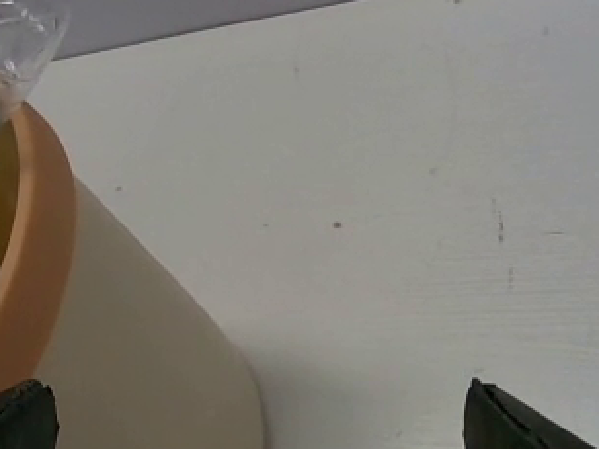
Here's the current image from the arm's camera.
Distance (the surface at [36, 221], the surface at [172, 120]): 40.1 cm
Distance (the surface at [84, 16], the surface at [377, 311]): 42.0 cm
Distance (the surface at [73, 6], the surface at [34, 311]): 52.0 cm
more distant: the surface at [377, 311] or the surface at [73, 6]: The surface at [73, 6]
the surface at [84, 16] distance from viewpoint: 72.1 cm
which farther the surface at [34, 311] vs the surface at [98, 385]: The surface at [98, 385]
distant one of the surface at [36, 221], the surface at [172, 120]: The surface at [172, 120]
